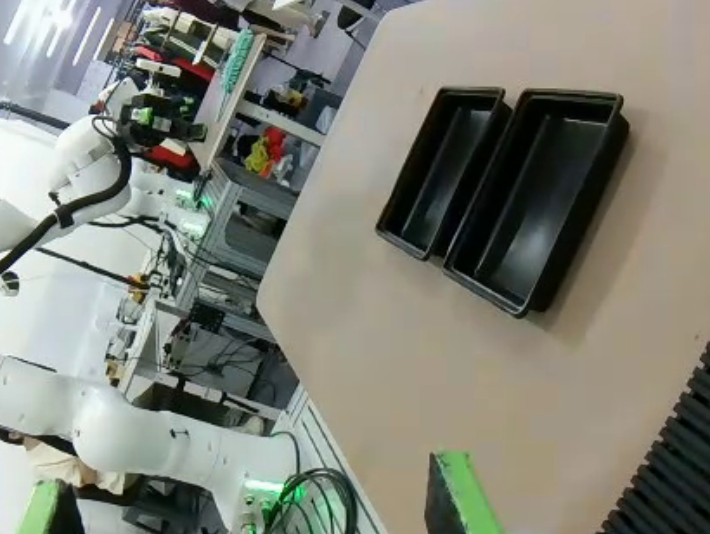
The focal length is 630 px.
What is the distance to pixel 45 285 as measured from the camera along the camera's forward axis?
2.60 meters

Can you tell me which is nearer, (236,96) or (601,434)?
(601,434)

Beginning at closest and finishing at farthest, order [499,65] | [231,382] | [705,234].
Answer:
[705,234] → [499,65] → [231,382]

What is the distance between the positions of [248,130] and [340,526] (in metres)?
4.20

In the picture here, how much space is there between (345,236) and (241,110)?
1.76m

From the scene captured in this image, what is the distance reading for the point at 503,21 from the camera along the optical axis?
27.73 inches

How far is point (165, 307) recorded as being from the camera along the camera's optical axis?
276.3cm

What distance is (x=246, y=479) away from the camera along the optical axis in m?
1.00

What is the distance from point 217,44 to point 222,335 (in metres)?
1.61

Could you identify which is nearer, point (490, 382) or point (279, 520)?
point (490, 382)

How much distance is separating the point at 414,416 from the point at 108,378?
90.49 inches

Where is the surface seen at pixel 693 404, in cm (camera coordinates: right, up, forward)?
(19.2, -7.2, 31.2)

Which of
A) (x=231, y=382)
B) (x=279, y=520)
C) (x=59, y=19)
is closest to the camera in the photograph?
(x=279, y=520)

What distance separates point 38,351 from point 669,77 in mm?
2601

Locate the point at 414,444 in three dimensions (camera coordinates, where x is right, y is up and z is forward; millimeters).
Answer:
(57, -163, 564)

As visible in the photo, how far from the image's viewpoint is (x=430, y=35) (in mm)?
881

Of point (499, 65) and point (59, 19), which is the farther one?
point (59, 19)

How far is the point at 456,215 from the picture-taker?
61.2 centimetres

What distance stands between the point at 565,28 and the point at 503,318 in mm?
305

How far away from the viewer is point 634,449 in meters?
0.36

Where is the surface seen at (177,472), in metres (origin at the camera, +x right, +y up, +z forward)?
(-0.287, -0.336, 0.959)

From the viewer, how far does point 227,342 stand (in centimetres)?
350.1

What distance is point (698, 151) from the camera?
39.3 cm
